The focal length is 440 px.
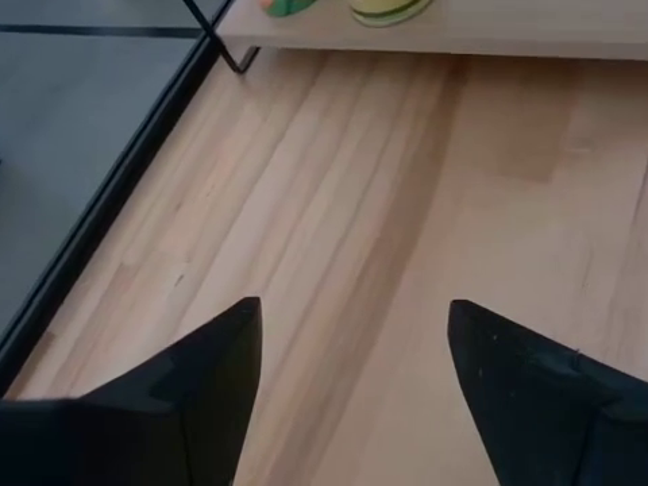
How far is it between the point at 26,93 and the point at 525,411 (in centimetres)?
311.5

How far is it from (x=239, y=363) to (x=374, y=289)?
0.20 m

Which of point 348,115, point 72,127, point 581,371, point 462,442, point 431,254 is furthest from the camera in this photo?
point 72,127

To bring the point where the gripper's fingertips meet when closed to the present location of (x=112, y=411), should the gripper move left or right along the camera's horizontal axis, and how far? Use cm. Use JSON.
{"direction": "left", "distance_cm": 3.2}

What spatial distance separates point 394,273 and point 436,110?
0.13m

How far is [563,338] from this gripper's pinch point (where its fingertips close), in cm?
17.1

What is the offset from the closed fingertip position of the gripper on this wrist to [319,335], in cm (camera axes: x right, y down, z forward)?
(-1.3, 3.9, 17.2)

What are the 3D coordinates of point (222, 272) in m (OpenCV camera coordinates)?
(-0.077, 0.022, 0.332)

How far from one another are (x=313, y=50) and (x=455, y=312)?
0.36 meters

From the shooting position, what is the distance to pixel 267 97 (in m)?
0.40

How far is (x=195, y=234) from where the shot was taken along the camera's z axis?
14.15 inches

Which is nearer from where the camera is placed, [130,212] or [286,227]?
[286,227]

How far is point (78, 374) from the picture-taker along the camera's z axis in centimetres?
33.9

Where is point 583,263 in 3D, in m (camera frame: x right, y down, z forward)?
(0.145, 0.012, 0.242)

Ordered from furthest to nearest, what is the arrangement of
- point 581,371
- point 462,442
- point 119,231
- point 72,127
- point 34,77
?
point 34,77 → point 72,127 → point 119,231 → point 462,442 → point 581,371

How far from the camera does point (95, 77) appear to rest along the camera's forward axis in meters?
2.32

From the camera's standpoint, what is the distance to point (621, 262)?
0.23 meters

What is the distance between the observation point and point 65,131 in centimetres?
217.3

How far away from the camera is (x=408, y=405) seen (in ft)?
0.80

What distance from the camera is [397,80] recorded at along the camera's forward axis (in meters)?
0.35

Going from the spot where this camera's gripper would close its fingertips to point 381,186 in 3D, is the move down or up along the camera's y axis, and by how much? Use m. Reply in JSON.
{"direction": "up", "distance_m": 0.060}

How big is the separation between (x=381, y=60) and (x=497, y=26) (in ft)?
0.36

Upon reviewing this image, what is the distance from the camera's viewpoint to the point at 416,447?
232mm

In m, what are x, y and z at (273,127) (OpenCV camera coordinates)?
(-0.044, -0.100, 0.381)

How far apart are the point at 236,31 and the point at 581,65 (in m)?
0.28

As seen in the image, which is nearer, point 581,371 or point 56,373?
point 581,371

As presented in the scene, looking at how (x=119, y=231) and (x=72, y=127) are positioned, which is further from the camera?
(x=72, y=127)
